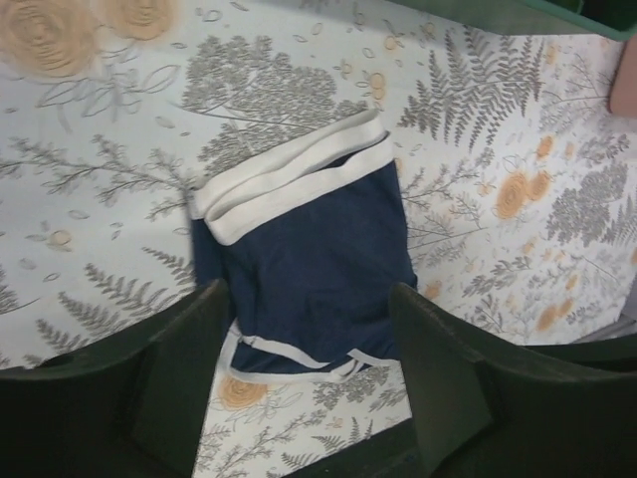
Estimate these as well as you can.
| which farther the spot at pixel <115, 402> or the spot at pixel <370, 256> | the spot at pixel <370, 256> |
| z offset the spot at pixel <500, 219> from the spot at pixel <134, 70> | 0.186 meters |
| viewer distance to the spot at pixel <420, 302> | 0.117 meters |
